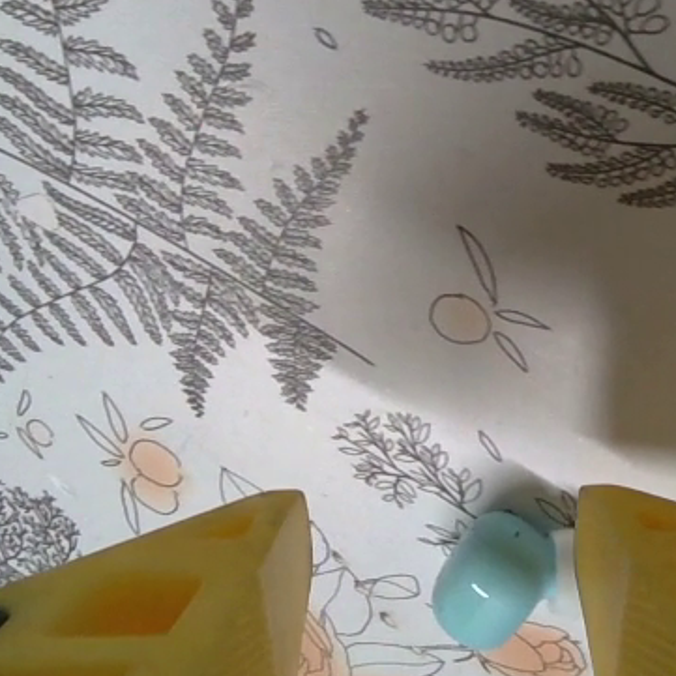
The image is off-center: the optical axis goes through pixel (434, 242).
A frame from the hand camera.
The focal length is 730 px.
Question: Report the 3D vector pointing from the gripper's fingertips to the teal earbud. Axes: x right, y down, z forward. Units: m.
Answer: (0.008, 0.013, 0.012)

